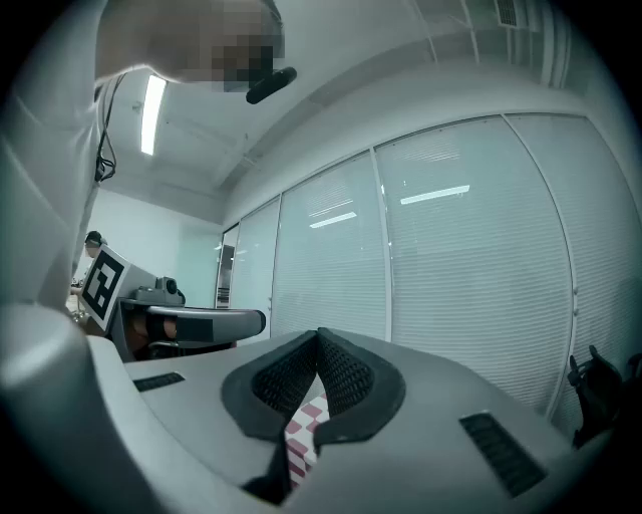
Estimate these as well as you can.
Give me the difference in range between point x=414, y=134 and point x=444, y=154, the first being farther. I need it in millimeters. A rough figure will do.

140

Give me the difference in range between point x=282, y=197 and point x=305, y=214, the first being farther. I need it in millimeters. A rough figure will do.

303

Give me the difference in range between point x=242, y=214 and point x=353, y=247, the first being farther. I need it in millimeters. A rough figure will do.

1309

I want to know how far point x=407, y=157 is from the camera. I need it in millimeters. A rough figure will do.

865

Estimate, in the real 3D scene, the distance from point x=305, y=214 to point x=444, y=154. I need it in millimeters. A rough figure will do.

1180

